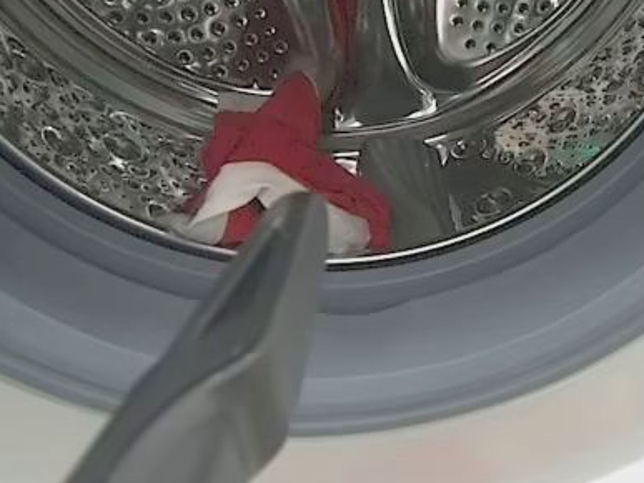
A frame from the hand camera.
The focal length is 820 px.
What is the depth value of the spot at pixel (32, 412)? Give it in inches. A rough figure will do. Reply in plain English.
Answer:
The z-distance from the camera to the spot at pixel (32, 412) is 12 in.
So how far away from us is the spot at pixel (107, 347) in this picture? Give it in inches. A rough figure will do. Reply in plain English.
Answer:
From the lens, the spot at pixel (107, 347) is about 11 in away.
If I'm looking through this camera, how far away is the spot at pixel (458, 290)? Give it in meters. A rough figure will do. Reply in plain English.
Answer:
The spot at pixel (458, 290) has a depth from the camera of 0.32 m.
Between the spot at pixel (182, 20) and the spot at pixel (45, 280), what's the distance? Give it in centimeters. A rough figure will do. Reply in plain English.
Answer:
The spot at pixel (182, 20) and the spot at pixel (45, 280) sit about 38 cm from each other.
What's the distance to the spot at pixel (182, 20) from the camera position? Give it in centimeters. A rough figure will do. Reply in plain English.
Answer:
In camera coordinates, the spot at pixel (182, 20) has a depth of 62 cm.
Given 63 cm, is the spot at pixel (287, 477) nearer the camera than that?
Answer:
Yes
